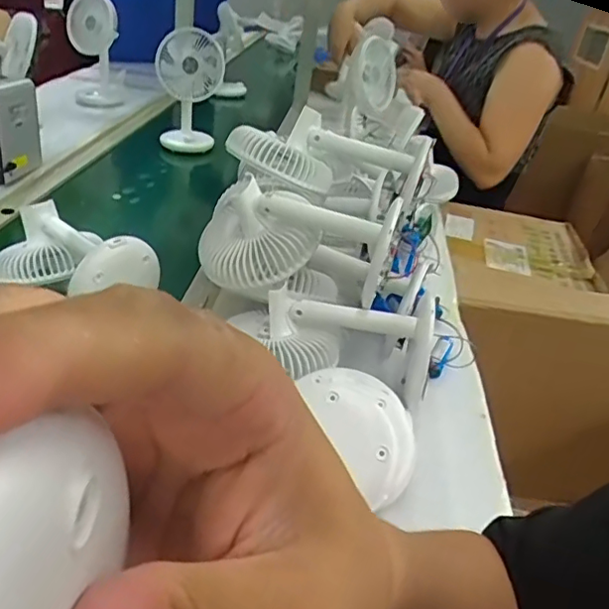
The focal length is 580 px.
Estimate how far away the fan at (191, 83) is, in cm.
129.2
